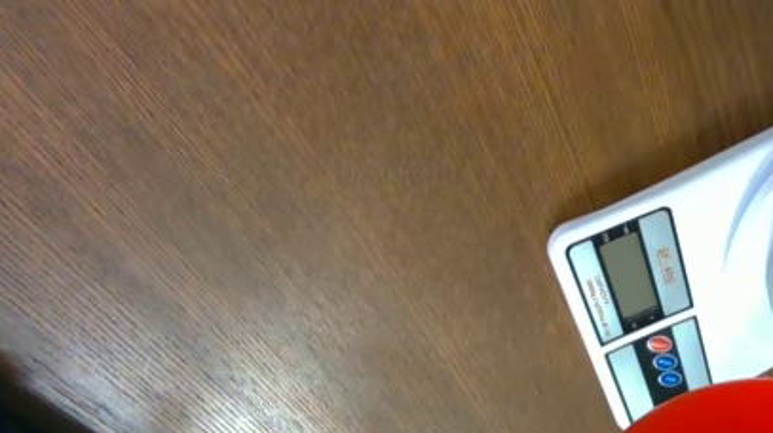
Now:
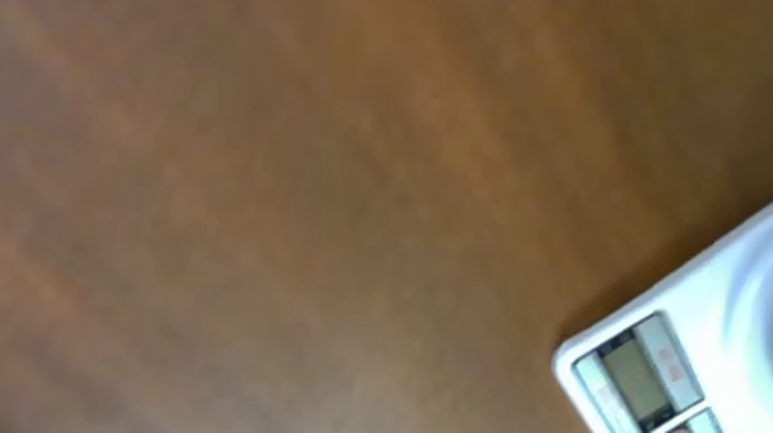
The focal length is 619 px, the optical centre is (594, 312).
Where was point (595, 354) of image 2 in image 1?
[591, 242]
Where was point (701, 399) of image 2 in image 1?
[690, 307]
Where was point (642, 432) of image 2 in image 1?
[625, 330]
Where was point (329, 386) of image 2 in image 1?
[306, 228]
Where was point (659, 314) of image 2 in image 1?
[666, 210]
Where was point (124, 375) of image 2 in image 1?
[74, 176]
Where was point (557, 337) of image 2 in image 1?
[556, 217]
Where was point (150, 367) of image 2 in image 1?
[106, 173]
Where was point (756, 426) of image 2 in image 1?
[740, 342]
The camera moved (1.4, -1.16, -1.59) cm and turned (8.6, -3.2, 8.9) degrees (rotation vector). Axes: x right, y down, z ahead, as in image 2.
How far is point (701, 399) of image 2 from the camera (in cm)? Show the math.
Same point in image 1: (690, 307)
Lens distortion: small
Without the rotation = (690, 307) rotated by (-8.6, 3.2, -8.9) degrees = (732, 383)
Disparity in x = 732 − 701 = 31 px
Pixels from centre = 732 − 594 = 138 px
Depth = (focal length × move right − pixels from centre × move ahead) / disparity = (619 × 1.4 − 138 × (-1.59)) / 31 = (866.6 − (-219.42)) / 31 = 1086.02 / 31 = 35.0 cm
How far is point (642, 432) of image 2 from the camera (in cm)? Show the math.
Same point in image 1: (625, 330)
Lens distortion: small
Without the rotation = (625, 330) rotated by (-8.6, 3.2, -8.9) degrees = (670, 416)
Disparity in x = 670 − 642 = 28 px
Pixels from centre = 670 − 594 = 76 px
Depth = (focal length × move right − pixels from centre × move ahead) / disparity = (619 × 1.4 − 76 × (-1.59)) / 28 = (866.6 − (-120.84)) / 28 = 987.44 / 28 = 35.3 cm
